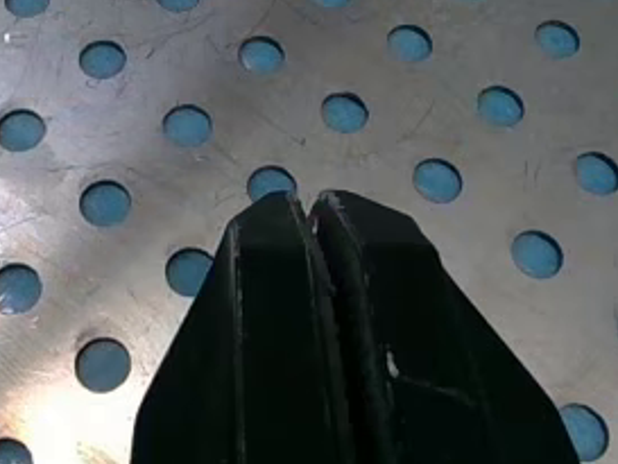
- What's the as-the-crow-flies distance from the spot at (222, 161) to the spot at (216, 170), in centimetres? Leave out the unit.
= 0.2
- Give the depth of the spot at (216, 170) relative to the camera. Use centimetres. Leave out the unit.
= 15.1
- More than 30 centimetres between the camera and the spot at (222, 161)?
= Nope
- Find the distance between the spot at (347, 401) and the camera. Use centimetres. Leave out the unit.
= 7.0
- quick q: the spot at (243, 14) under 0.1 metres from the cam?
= Nope
